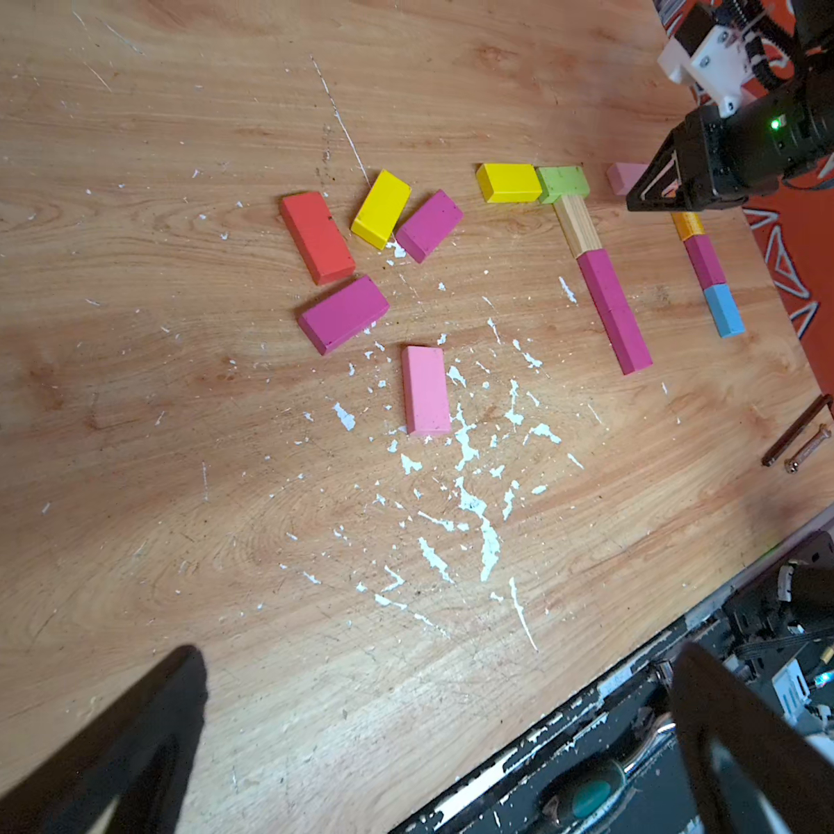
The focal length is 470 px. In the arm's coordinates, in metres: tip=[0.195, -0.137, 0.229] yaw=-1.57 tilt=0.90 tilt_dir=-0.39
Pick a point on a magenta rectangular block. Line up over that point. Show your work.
Magenta rectangular block: at (354, 308)
Spot straight below the gripper: (281, 611)
Offset right in the picture ≈ 0.028 m
Offset up in the picture ≈ 0.186 m
Picture right, in the arm's axes = (cos(yaw), sin(yaw)) = (cos(-1.57), sin(-1.57)) = (0.001, -1.000)
Picture up, in the arm's axes = (-sin(yaw), cos(yaw)) = (1.000, 0.001)
Move = offset right × picture right + offset up × picture up = 0.028 × (0.001, -1.000) + 0.186 × (1.000, 0.001) = (0.186, -0.028) m
Goal = tip + move = (0.195, -0.137) + (0.186, -0.028) = (0.381, -0.165) m
Length of the move = √(0.186² + (-0.028)²) = 0.188 m
Lined up before the move (within 0.02 m)? 0.188 ≥ 0.02, so no
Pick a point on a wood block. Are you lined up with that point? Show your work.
Wood block: at (308, 218)
Spot straight below the gripper: (281, 611)
Offset right in the picture ≈ -0.010 m (measured in the arm's xy plane; from this camera angle, the point appears right of the landing spot)
Offset up in the picture ≈ 0.244 m
Picture right, in the arm's axes = (cos(yaw), sin(yaw)) = (cos(-1.57), sin(-1.57)) = (0.001, -1.000)
Picture up, in the arm's axes = (-sin(yaw), cos(yaw)) = (1.000, 0.001)
Move = offset right × picture right + offset up × picture up = -0.010 × (0.001, -1.000) + 0.244 × (1.000, 0.001) = (0.244, 0.010) m
Goal = tip + move = (0.195, -0.137) + (0.244, 0.010) = (0.439, -0.127) m
Length of the move = √(0.244² + 0.010²) = 0.244 m
Lined up (within 0.02 m)? 0.244 ≥ 0.02, so no
